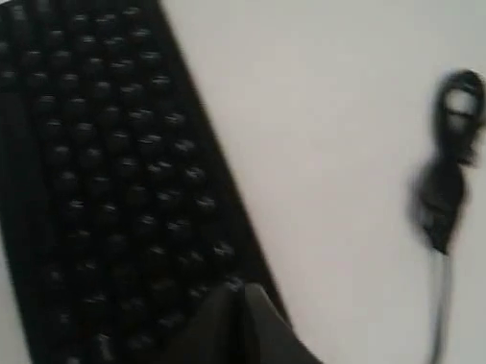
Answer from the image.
Q: Is the keyboard seen at (124, 220) found on the right side of the jaws from the camera's view? Yes or no?
A: No
Q: Would the gripper still be short of the keyboard seen at (124, 220) after advancing 8 in in the direction it points? Yes or no?
A: No
